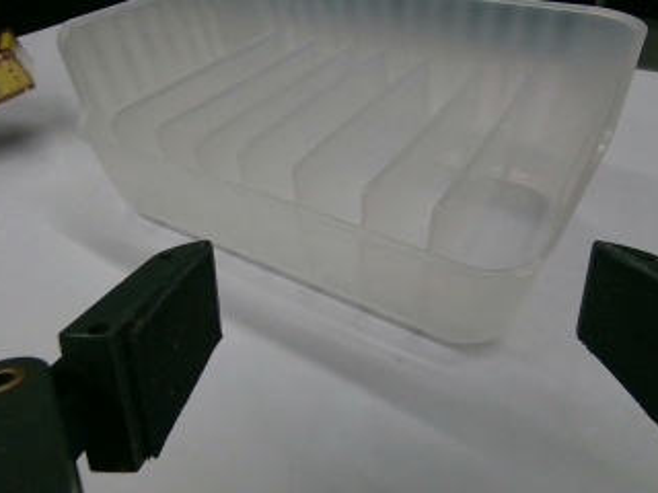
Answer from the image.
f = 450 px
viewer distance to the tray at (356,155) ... 19.8 cm
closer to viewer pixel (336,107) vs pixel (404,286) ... pixel (404,286)
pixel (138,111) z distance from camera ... 21.4 cm
